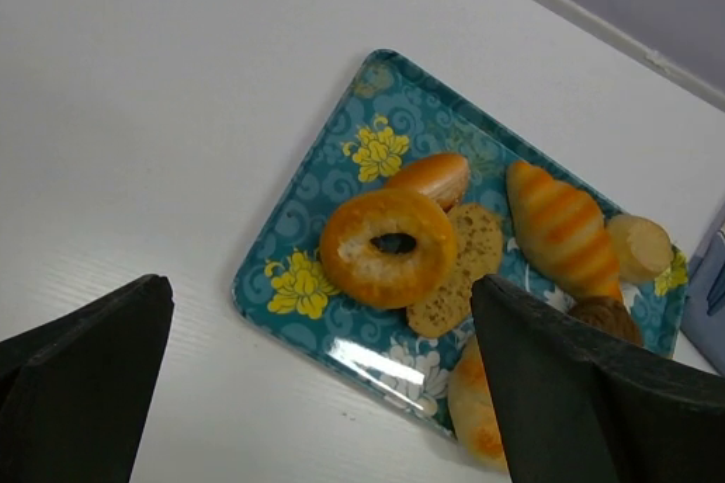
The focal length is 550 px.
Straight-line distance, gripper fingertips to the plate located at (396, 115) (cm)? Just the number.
34.9

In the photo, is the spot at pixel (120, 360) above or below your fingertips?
below

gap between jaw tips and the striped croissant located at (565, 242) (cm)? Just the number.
35.4

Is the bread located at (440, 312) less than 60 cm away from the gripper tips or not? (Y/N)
Y

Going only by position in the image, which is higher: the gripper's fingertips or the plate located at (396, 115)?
the plate located at (396, 115)

